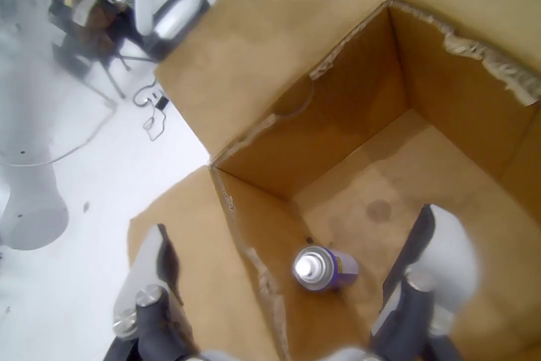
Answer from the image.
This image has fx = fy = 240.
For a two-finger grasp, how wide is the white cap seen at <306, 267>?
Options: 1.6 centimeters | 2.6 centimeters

2.6 centimeters

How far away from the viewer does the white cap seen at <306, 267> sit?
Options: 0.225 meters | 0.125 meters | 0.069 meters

0.225 meters

